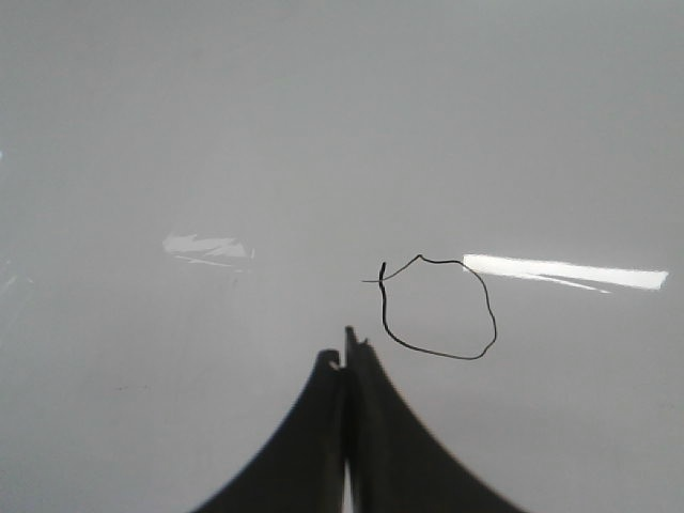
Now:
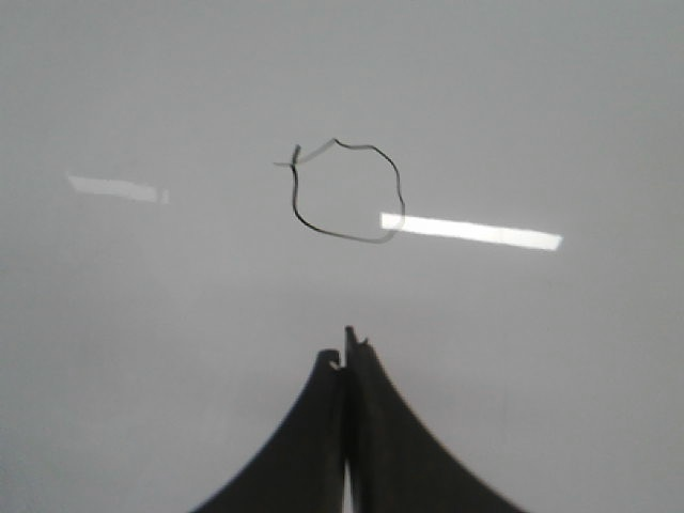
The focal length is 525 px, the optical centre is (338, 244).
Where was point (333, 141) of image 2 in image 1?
[418, 257]
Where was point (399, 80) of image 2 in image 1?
[481, 196]
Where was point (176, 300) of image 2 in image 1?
[277, 416]
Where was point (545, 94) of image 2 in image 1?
[637, 203]
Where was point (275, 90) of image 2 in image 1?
[360, 211]
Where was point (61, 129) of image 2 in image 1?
[171, 256]
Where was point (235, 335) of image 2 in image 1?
hidden
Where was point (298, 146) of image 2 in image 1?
[384, 263]
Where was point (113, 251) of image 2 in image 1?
[219, 368]
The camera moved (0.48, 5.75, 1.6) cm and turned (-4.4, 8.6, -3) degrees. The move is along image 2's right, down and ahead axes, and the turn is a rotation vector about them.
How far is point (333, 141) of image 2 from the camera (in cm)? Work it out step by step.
In image 1: (418, 257)
Lens distortion: small
Corrected for the turn = (418, 257) rotated by (4.4, -8.6, 3) degrees = (339, 219)
Parallax in y = 219 - 141 = 78 px
Pixels from centre = 219 - 244 = -25 px
Depth = (focal length × move down - pixels from centre × move ahead) / parallax = (525 × 5.75 - (-25) × 1.6) / 78 = (3018.75 - (-40)) / 78 = 3058.75 / 78 = 39.2 cm
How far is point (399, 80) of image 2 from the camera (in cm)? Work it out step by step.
In image 1: (481, 196)
Lens distortion: small
Corrected for the turn = (481, 196) rotated by (4.4, -8.6, 3) degrees = (403, 162)
Parallax in y = 162 - 80 = 82 px
Pixels from centre = 162 - 244 = -82 px
Depth = (focal length × move down - pixels from centre × move ahead) / parallax = (525 × 5.75 - (-82) × 1.6) / 82 = (3018.75 - (-131.2)) / 82 = 3149.95 / 82 = 38.4 cm
